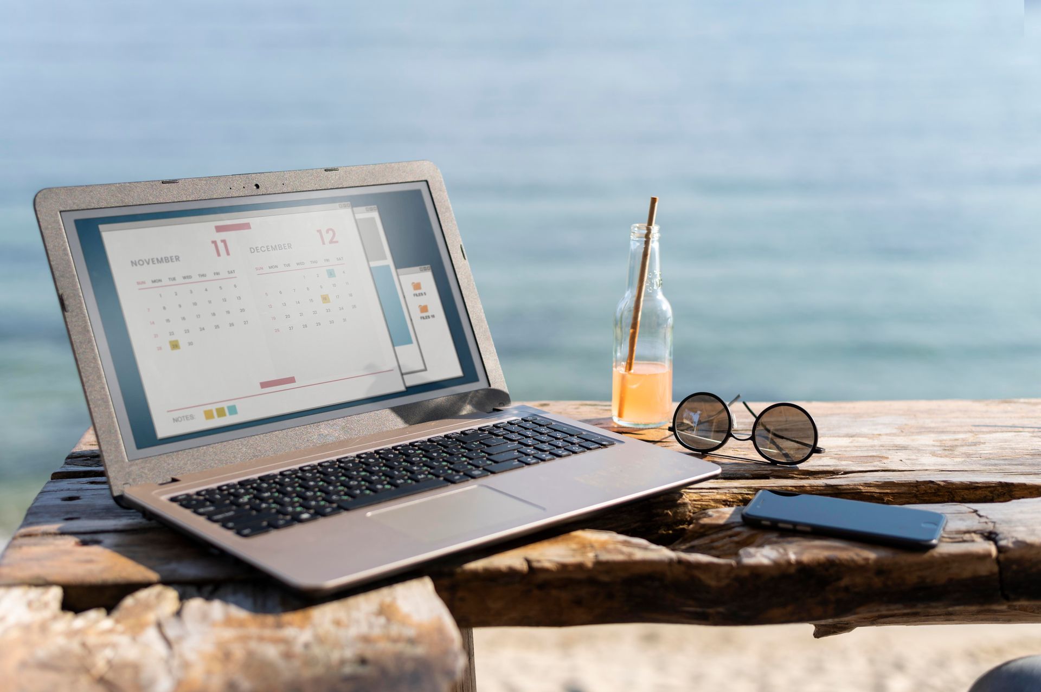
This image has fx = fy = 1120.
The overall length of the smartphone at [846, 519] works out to 5.1 inches.
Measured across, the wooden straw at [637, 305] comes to 0.3 inches.
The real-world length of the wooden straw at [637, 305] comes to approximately 7.5 inches.
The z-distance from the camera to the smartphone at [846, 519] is 29.2 inches.
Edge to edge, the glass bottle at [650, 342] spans 1.9 inches.
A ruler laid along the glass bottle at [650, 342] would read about 7.0 inches.
